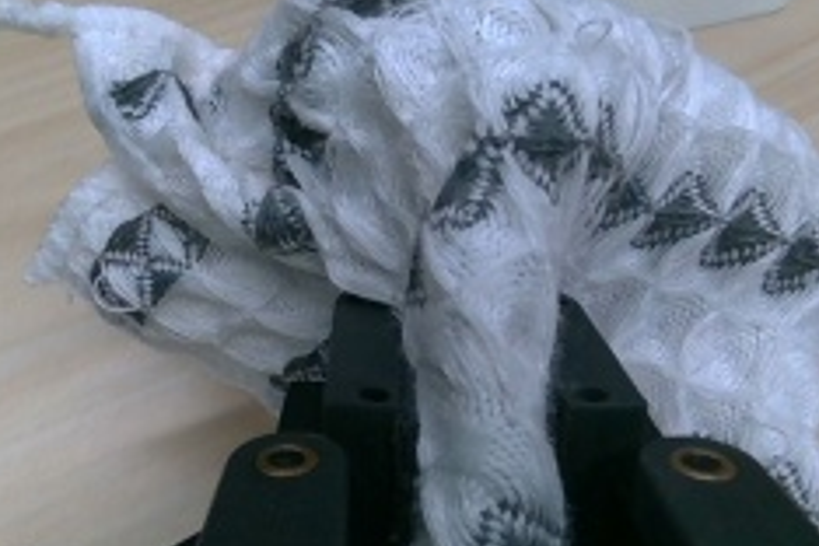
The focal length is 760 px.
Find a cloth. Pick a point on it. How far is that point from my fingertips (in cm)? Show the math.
Where the fingertips would meet: pixel (452, 358), depth ~ 11.4 cm
Cloth: pixel (467, 145), depth ~ 8.0 cm
Ahead = object depth - fingertip depth = 8.0 - 11.4 = -3.4 cm
Right of the fingertips ~ -0.1 cm
Down from the fingertips ~ -2.5 cm
Total distance = sqrt(ahead**2 + right**2 + down**2) = sqrt((-3.4)**2 + (-0.1)**2 + (-2.5)**2) = 4.2 cm
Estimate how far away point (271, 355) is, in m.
0.11
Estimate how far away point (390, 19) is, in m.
0.09
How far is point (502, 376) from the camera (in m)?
0.07
